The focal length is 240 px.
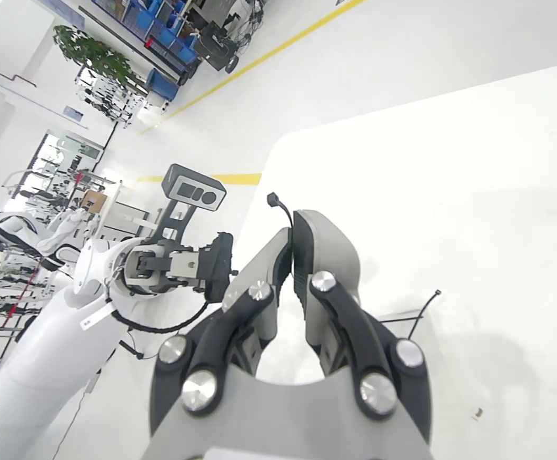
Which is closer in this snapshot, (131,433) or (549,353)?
(549,353)

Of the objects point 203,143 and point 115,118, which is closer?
point 203,143

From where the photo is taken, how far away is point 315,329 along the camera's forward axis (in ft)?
0.293

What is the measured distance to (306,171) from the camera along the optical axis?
497 millimetres

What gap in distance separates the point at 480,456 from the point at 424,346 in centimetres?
9.0

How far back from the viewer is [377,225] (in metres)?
0.342

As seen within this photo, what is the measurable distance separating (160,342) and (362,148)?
92.08 inches

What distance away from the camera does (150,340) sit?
7.386ft

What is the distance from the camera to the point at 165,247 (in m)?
0.238

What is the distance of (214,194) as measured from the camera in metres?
0.300

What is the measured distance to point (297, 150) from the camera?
1.784 feet

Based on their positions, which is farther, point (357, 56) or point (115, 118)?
point (115, 118)

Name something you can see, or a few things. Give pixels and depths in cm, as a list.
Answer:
- bench (460, 175): 28.6 cm

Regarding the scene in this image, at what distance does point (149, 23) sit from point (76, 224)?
3.831 meters

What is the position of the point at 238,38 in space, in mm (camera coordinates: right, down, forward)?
(-562, -2747, 3319)

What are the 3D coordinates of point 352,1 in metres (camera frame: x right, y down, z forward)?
(0.600, -1.824, 1.794)

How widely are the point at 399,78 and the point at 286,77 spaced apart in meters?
1.204

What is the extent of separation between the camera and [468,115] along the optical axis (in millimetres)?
303
